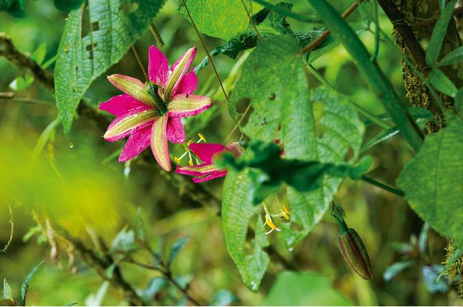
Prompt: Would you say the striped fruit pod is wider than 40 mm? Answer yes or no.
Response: no

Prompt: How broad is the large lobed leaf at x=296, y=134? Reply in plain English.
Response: About 77 mm.

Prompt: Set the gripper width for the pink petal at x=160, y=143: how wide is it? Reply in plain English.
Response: Approximately 12 mm.

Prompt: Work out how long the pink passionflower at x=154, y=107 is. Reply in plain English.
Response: Looks like 110 mm.

